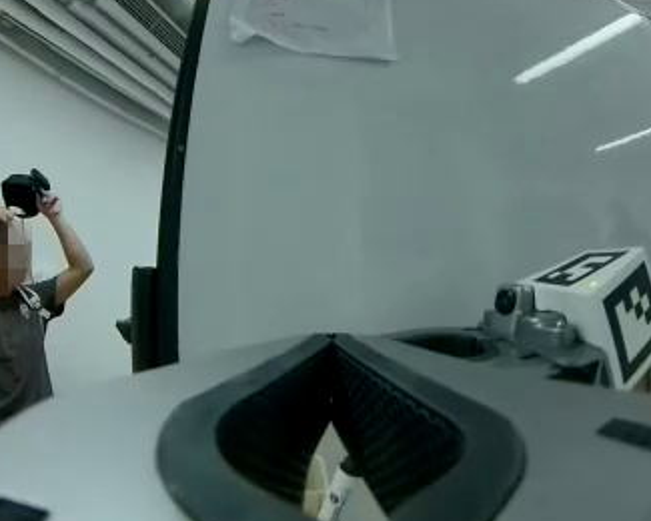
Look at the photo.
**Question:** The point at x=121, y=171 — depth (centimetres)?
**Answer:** 171.4cm from the camera.

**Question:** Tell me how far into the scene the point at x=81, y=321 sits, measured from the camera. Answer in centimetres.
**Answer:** Estimated at 154.8cm.

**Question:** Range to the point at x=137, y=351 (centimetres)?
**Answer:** That's 24.1cm.

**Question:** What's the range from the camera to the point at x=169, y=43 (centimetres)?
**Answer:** Maybe 135.2cm.

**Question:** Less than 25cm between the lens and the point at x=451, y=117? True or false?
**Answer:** False

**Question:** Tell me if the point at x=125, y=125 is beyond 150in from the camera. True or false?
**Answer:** False

